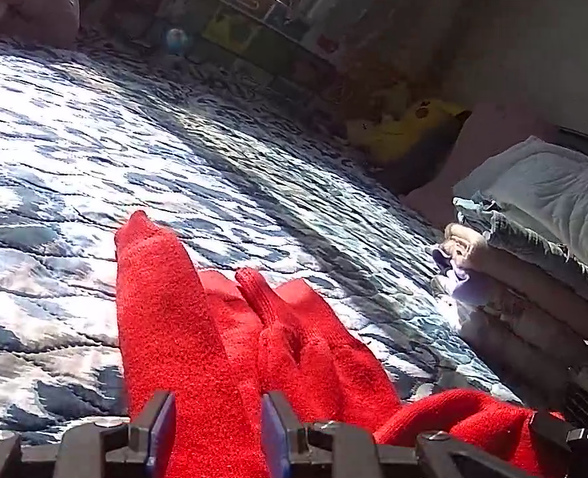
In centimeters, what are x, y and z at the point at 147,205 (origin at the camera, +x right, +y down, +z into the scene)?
(-13.0, -3.2, 43.2)

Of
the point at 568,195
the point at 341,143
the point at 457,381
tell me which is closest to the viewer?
the point at 457,381

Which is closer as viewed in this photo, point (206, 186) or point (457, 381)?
point (457, 381)

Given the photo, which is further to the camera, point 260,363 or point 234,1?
point 234,1

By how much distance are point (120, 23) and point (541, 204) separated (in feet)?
4.582

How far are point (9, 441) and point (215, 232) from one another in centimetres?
38.4

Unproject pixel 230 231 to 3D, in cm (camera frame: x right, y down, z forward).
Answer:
(-6.2, -0.7, 48.4)

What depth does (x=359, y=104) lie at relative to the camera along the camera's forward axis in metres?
1.969

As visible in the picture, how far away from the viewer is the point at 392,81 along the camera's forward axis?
1956mm

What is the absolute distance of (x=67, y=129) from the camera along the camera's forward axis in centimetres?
52.2

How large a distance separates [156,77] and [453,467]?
4.671 ft

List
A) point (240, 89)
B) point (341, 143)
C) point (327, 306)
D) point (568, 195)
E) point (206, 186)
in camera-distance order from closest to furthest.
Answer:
point (327, 306), point (206, 186), point (568, 195), point (240, 89), point (341, 143)

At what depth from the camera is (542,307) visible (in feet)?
1.986

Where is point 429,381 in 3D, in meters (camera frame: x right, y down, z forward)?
(0.124, 0.124, 0.422)

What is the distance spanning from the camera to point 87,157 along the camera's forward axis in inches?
18.07

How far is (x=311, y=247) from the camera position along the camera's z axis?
579 millimetres

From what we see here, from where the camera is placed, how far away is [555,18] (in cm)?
158.3

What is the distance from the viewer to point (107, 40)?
1.447m

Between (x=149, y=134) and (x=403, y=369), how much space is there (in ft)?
1.604

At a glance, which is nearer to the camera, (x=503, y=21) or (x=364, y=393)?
(x=364, y=393)

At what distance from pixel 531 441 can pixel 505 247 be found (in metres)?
0.382

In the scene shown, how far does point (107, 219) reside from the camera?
1.186ft

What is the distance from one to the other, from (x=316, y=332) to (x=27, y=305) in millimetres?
190
